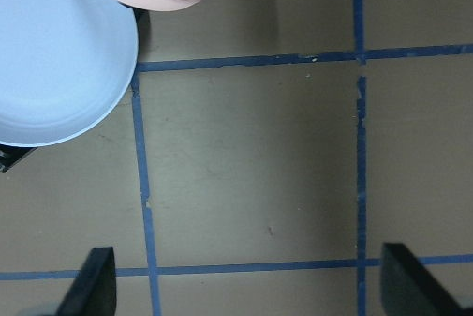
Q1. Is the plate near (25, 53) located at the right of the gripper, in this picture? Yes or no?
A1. No

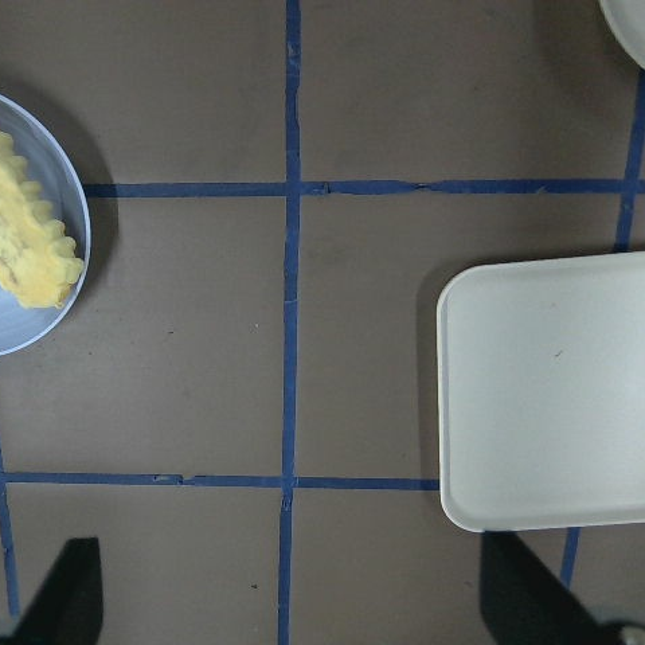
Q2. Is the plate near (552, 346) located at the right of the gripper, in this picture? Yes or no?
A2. Yes

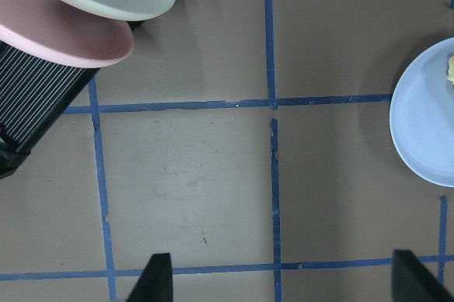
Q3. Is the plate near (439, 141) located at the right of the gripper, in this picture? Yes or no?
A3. Yes

